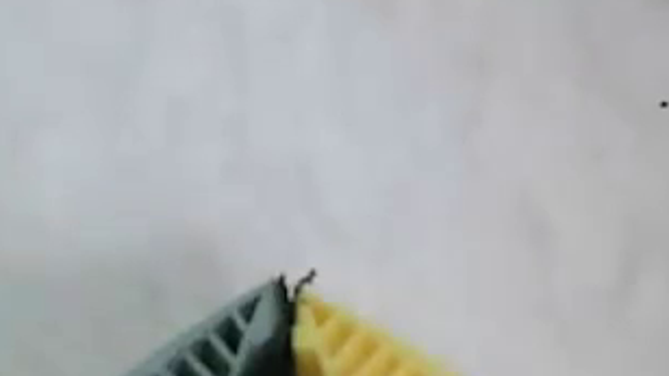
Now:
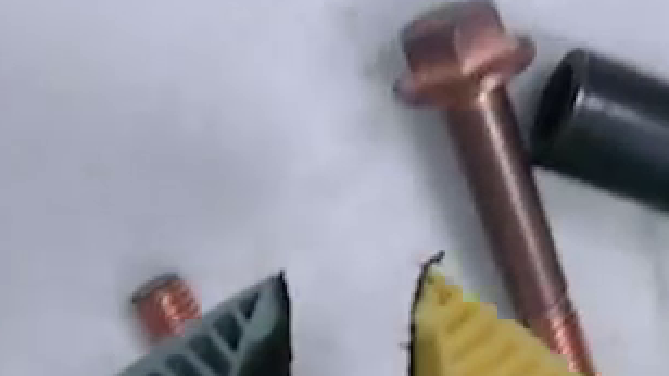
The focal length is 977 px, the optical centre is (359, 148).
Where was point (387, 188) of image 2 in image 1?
out of view
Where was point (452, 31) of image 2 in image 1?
out of view
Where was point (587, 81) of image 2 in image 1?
out of view
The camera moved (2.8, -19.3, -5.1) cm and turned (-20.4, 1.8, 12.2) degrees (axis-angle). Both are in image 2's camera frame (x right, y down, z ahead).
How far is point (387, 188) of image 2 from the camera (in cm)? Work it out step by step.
In image 1: out of view, so can't triangulate
Depth by eye ≈ 15.7 cm
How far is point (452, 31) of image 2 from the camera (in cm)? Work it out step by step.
In image 1: out of view, so can't triangulate
Depth by eye ≈ 13.6 cm
